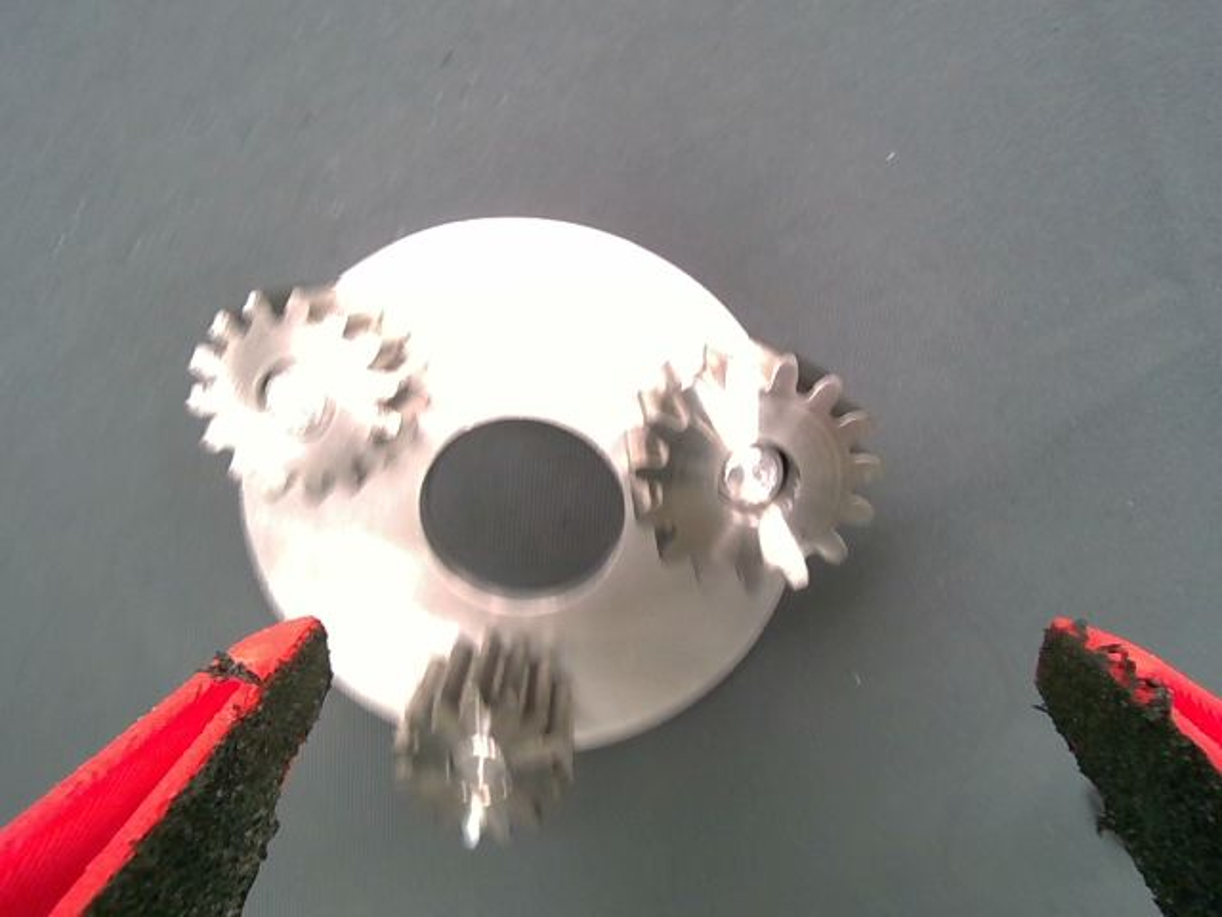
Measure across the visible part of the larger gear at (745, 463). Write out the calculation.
True size ≈ 4.5 cm
Edge pixels: (636, 435), (854, 491)
Size in pixels = √((854 - 636)² + (491 - 435)²) = 225 px
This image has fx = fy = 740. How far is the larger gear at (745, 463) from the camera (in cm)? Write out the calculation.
Depth = focal length × true size / size in pixels = 740 × 4.5 / 225 = 14.8 cm
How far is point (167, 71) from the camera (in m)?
0.16
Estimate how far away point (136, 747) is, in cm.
6.8
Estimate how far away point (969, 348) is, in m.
0.18
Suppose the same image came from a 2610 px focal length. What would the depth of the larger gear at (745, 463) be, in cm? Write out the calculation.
Depth = focal length × true size / size in pixels = 2610 × 4.5 / 225 = 52.2 cm
